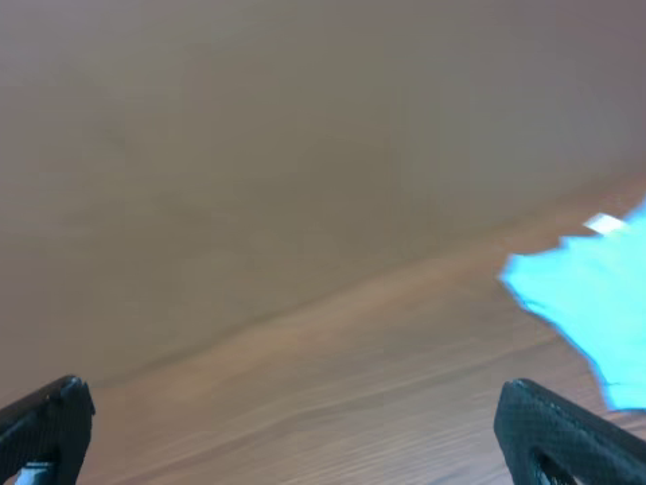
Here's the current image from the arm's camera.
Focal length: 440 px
**Could you estimate how far the spot at (303, 329) is from the camera, in cm? Reply in plain English.**
In this image, the depth of the spot at (303, 329) is roughly 52.7 centimeters.

**distance from camera to the spot at (454, 42), in cm? Reply in plain English.**
The spot at (454, 42) sits 40.9 centimeters from the camera.

**Please report the distance between the lens and the spot at (201, 364). I need it in cm. Reply in plain English.**
The spot at (201, 364) lies at roughly 54.8 centimeters from the camera.

**The spot at (245, 435) and the spot at (392, 369): distance, in cm? Reply in plain English.**
The straight-line distance between the spot at (245, 435) and the spot at (392, 369) is 16.9 centimeters.

**Find the depth of the spot at (54, 197). I need it in cm. Reply in plain English.**
The distance between the camera and the spot at (54, 197) comes out to 42.8 centimeters.

**From the spot at (201, 364), how far is the spot at (54, 197), in cm? Reply in plain English.**
The spot at (201, 364) and the spot at (54, 197) sit about 26.3 centimeters from each other.

**Relative to the camera, is the spot at (245, 435) farther off than the spot at (23, 390)? Reply YES or NO.**
NO.

